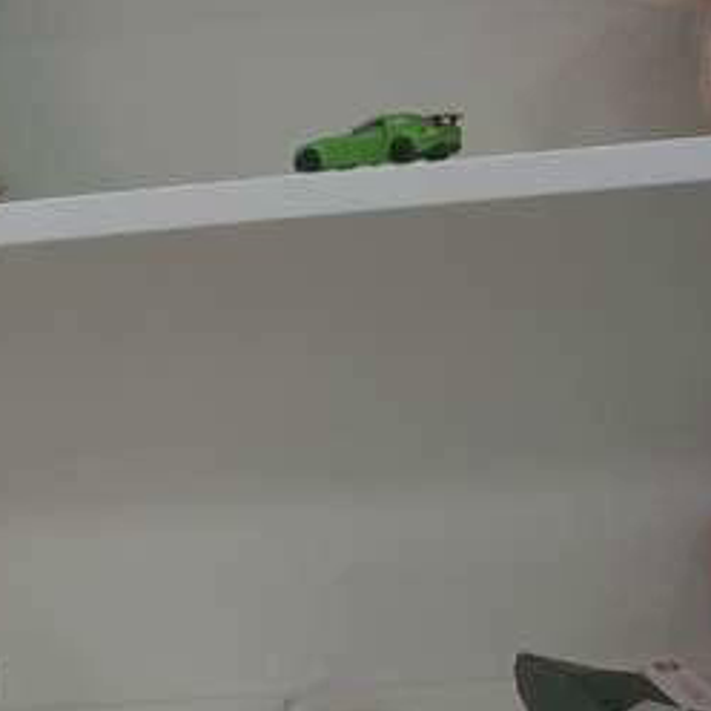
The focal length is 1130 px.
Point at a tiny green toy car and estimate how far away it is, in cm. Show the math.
Position in the image: (394, 136)
Edges: (300, 149), (460, 132)
Apparent size = √((460 − 300)² + (149 − 132)²) = 161 px
Real size ≈ 7.6 cm
Depth = focal length × real size / apparent size = 1130 × 7.6 / 161 = 53.3 cm
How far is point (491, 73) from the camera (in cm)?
70.0
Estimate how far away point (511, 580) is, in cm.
76.2
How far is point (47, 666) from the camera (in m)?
0.791
